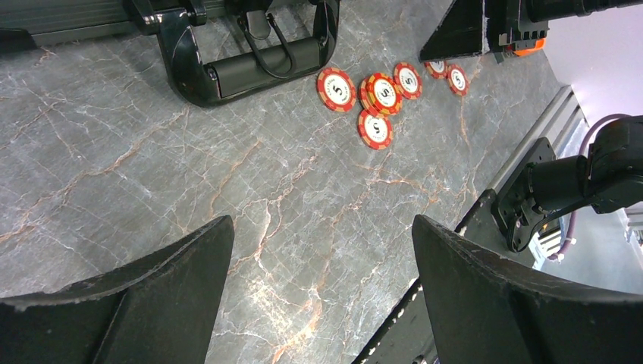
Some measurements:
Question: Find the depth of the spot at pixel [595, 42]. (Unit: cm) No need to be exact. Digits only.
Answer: 54

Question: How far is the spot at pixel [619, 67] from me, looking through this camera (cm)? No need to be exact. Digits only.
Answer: 55

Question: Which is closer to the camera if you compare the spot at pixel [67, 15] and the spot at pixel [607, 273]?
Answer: spot at pixel [67, 15]

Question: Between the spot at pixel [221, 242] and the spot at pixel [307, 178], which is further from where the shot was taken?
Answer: spot at pixel [307, 178]

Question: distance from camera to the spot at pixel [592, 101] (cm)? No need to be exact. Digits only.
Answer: 60

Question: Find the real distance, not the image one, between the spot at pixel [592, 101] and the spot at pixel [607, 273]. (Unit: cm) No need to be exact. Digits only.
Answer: 31

